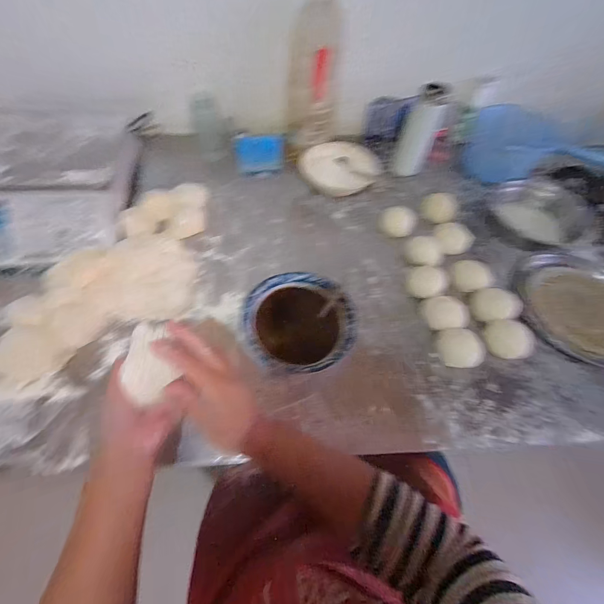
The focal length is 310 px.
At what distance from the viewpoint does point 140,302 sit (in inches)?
20.25

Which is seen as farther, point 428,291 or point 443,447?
point 428,291

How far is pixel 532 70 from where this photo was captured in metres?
0.78

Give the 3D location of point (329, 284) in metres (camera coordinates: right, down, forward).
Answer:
(0.044, -0.029, 0.512)

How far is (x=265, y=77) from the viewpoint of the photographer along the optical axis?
29.08 inches

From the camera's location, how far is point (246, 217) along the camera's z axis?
0.64 meters

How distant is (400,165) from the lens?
76.9cm

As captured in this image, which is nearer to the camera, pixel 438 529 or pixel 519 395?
pixel 438 529

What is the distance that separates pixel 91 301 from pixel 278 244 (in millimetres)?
350

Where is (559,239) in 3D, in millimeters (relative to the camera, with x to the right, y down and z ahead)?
(551, -134, 708)

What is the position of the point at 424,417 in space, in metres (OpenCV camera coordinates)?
(0.180, 0.171, 0.469)

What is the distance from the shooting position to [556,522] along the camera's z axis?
5.420 ft

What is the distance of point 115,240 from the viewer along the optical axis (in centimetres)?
54.9

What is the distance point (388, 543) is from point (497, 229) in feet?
2.15

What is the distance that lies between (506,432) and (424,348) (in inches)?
6.34

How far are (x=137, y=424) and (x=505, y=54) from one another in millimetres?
1111

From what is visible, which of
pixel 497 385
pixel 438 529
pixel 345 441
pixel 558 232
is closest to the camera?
pixel 438 529

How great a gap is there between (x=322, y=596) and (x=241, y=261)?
0.49m

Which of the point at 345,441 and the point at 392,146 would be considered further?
the point at 392,146

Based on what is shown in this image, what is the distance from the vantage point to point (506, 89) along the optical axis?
809 mm

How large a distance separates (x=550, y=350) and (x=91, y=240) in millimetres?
818

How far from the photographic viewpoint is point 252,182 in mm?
705

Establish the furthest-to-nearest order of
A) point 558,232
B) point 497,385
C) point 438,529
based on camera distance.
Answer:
point 558,232 → point 497,385 → point 438,529
